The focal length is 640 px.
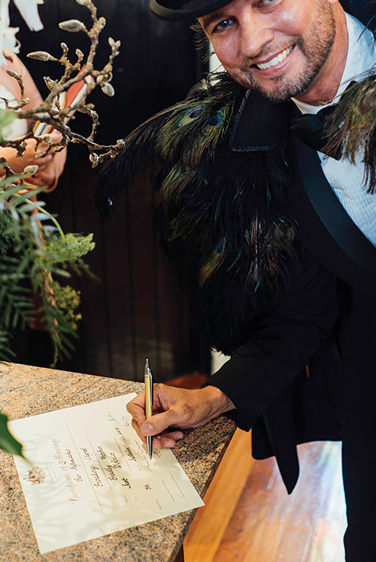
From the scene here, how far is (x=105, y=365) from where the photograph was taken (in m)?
2.62

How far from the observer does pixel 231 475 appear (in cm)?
229

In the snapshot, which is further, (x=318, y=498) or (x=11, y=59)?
(x=318, y=498)

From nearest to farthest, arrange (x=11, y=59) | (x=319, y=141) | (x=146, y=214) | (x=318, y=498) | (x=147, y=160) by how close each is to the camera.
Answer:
(x=11, y=59), (x=319, y=141), (x=147, y=160), (x=318, y=498), (x=146, y=214)

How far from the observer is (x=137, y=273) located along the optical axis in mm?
2580

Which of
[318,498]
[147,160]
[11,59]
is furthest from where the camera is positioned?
[318,498]

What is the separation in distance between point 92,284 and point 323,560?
1.26 m

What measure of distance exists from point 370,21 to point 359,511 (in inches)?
40.6

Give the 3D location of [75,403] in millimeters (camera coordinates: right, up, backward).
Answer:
(-181, -197, -1062)

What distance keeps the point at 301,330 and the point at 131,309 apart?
4.49 feet

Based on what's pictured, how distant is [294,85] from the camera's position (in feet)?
3.92

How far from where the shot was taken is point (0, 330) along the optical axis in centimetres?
57

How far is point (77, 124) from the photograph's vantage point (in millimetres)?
2259

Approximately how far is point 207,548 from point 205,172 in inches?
48.3

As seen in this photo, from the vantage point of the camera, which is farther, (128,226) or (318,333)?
(128,226)

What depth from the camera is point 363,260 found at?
1.22 meters

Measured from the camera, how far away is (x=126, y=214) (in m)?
2.48

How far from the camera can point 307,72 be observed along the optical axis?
1190 mm

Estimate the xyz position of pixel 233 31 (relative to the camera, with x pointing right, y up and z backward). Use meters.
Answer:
(0.09, 0.47, -1.18)

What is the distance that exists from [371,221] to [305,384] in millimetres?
449

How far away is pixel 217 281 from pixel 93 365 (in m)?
1.35

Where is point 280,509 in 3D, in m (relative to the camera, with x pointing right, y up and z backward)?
(0.30, -0.74, -2.10)

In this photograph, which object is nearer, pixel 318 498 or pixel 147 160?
pixel 147 160
